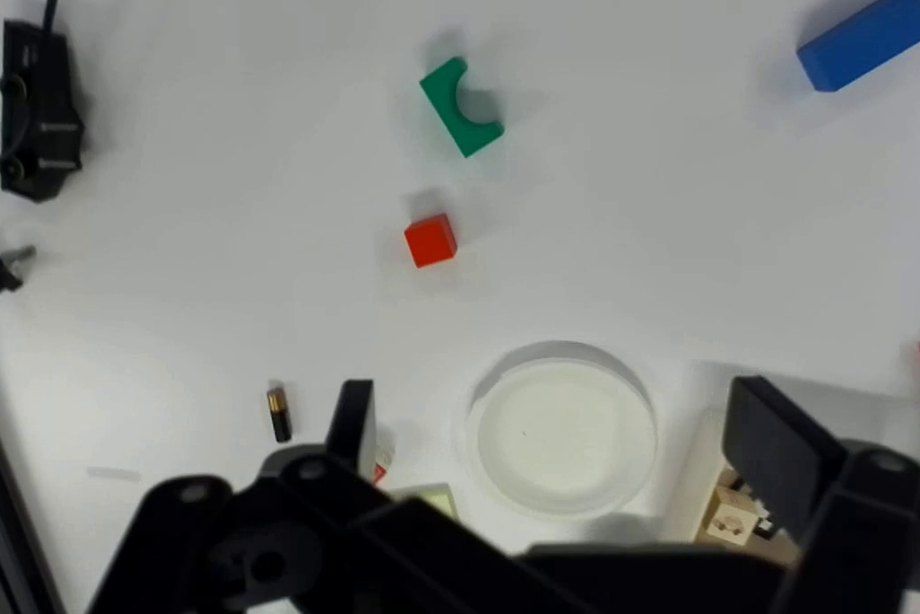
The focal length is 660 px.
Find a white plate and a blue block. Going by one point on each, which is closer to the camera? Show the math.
White plate: pixel (564, 434), depth ~ 53.9 cm
Blue block: pixel (866, 39), depth ~ 38.6 cm
Depths: 38.6 < 53.9
Closer to the camera: blue block
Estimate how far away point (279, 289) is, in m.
0.54
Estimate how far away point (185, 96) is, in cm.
49.7
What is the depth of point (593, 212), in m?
0.47
